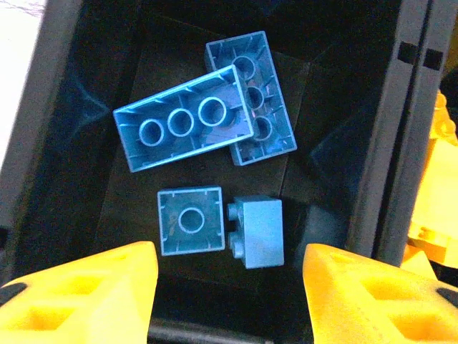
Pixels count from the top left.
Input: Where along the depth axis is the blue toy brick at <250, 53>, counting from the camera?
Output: 15.2 cm.
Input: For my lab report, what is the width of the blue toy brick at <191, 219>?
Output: 3.1 cm.
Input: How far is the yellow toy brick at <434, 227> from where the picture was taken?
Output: 12.2 cm.
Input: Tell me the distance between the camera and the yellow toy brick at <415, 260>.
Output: 14.7 cm.
